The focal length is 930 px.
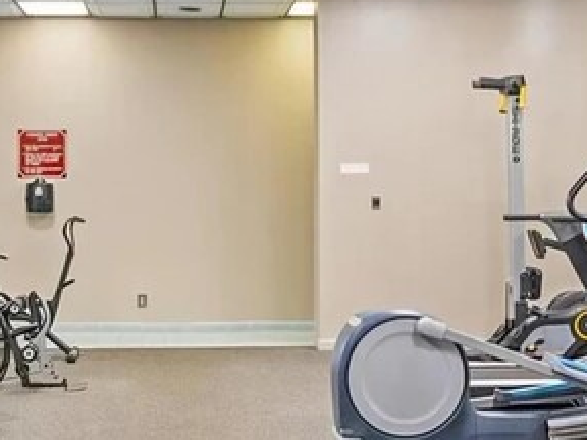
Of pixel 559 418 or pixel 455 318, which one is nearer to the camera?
pixel 559 418

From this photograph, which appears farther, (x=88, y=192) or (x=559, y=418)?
(x=88, y=192)

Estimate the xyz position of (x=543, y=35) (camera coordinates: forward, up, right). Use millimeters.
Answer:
(7627, 1499, 2025)

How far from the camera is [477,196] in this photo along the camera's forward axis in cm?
760

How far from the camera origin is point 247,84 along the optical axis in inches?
339

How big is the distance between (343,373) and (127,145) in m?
4.91

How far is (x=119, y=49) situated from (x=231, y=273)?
231cm

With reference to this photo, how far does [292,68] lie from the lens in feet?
28.4

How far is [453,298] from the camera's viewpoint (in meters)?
7.58

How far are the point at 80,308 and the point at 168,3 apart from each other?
2851 millimetres

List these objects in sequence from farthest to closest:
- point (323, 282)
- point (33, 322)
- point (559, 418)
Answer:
point (323, 282), point (33, 322), point (559, 418)

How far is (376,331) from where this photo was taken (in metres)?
4.07

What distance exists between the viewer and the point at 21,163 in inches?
328

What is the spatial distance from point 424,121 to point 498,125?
0.60 metres

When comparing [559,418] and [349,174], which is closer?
[559,418]

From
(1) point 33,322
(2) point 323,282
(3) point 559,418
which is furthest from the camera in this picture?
(2) point 323,282

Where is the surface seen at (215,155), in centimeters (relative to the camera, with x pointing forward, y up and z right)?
(856, 60, -73)

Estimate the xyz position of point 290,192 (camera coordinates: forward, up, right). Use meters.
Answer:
(8.63, 0.26, -0.03)

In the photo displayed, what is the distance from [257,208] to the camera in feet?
28.2

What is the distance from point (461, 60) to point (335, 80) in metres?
1.06

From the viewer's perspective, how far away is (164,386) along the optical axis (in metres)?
6.10

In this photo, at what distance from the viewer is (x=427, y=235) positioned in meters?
7.58

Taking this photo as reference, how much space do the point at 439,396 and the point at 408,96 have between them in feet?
13.0
